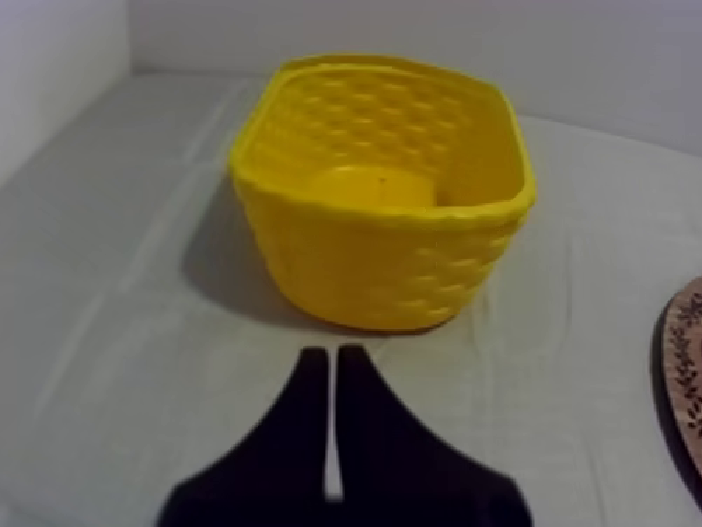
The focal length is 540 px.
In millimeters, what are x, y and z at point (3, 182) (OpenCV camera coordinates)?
(-375, -89, 495)

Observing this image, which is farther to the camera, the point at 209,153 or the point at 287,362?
the point at 209,153

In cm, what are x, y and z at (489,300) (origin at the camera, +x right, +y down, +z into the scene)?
(11.0, 2.9, 42.0)

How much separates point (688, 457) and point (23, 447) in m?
0.44

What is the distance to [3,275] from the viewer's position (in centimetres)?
39.9

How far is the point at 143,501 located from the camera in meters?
0.27

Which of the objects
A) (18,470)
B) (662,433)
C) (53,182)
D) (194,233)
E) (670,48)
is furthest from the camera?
(670,48)

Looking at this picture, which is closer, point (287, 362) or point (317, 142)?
point (287, 362)

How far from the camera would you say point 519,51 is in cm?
63.1

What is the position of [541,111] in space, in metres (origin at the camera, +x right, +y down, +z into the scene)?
(0.256, -0.202, 0.673)

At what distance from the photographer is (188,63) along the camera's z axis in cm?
69.7

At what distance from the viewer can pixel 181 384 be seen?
333 millimetres

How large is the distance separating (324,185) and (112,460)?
30.7cm

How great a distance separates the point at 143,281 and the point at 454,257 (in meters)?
0.24

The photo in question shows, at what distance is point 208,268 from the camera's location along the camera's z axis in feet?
1.37

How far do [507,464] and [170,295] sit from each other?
0.27 m

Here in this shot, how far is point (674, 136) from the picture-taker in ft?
2.15

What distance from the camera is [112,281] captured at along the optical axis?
403 millimetres

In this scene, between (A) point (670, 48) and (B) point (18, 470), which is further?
(A) point (670, 48)

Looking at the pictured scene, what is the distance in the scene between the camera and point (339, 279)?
1.085 ft

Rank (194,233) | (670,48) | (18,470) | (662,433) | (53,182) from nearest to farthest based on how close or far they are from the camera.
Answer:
(18,470) → (662,433) → (194,233) → (53,182) → (670,48)

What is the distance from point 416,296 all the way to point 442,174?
194 millimetres

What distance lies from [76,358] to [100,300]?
57mm
